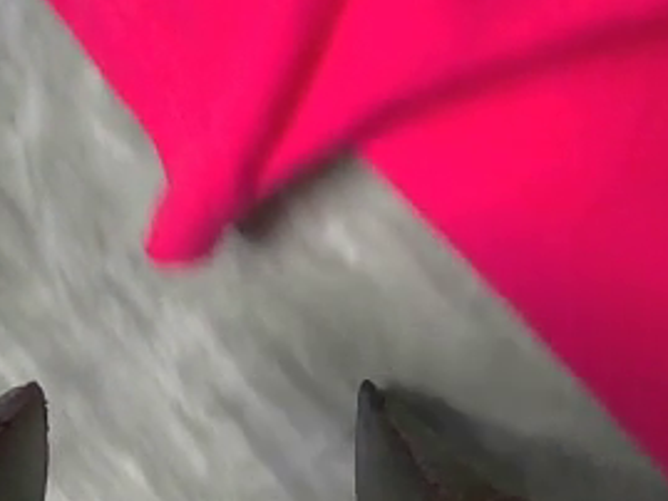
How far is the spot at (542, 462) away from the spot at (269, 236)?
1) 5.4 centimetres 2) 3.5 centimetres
1

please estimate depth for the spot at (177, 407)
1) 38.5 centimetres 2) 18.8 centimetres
2

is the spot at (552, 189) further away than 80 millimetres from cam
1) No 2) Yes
2

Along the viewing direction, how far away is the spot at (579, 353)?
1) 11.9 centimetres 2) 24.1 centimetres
1

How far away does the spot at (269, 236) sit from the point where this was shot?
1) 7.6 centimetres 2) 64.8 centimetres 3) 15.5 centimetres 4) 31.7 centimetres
3

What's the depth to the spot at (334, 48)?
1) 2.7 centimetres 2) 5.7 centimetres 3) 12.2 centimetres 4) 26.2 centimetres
3

